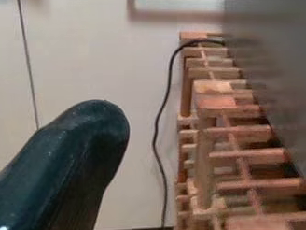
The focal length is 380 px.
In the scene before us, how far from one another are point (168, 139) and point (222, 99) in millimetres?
374

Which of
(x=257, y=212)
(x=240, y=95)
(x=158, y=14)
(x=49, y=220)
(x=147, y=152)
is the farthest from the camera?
(x=147, y=152)

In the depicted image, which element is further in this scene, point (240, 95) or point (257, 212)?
point (240, 95)

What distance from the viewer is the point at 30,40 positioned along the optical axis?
73.8 cm

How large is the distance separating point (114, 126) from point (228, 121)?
15.34 inches

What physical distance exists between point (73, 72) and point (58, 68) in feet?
0.094

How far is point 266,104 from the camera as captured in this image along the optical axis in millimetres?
461

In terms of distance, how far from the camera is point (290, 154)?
1.272ft

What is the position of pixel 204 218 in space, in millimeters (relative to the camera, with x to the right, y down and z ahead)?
(81, 158, 589)

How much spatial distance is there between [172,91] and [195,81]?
0.790 ft

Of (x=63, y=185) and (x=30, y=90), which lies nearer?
(x=63, y=185)

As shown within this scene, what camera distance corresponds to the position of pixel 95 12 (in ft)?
2.323

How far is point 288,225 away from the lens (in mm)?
322

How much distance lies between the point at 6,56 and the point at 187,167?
0.426 m

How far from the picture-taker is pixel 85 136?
80 millimetres

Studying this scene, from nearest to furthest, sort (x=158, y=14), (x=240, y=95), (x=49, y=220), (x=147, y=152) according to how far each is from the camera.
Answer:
1. (x=49, y=220)
2. (x=240, y=95)
3. (x=158, y=14)
4. (x=147, y=152)

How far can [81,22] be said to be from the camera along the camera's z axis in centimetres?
71.9

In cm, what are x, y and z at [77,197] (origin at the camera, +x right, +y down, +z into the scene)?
(-1.4, 1.6, 7.6)

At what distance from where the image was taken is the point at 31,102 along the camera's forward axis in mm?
810

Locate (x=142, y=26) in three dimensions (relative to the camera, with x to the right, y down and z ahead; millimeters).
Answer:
(-20, -169, 724)

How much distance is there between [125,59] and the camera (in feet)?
2.491

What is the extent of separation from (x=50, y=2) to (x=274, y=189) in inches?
20.78
